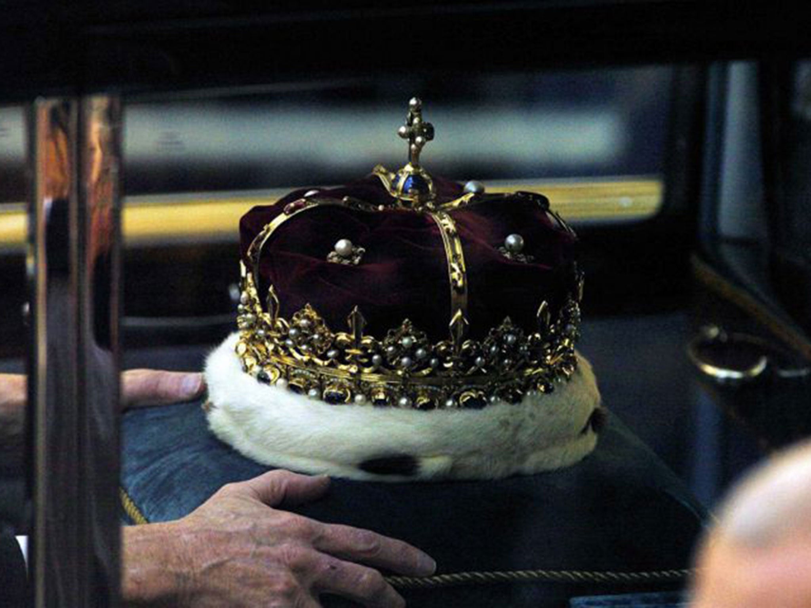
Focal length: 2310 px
At what distance from the camera does the red velvet cap appear, in metres? around 1.32 metres
How far is the white fur from where the picture was taken, in metres? around 1.31 metres
Say the depth of the crown at (408, 291). (Unit: metres) around 1.31 metres
Depth reading at the gold crown at (404, 345), in metres? around 1.32 metres
The surface at (368, 5) or the surface at (625, 355), which one's closer? the surface at (368, 5)
Can you tell how far the surface at (271, 438) is from the camera, in metres? around 1.31 metres
distance camera the surface at (143, 385)
(Unit: metres) around 1.33 metres
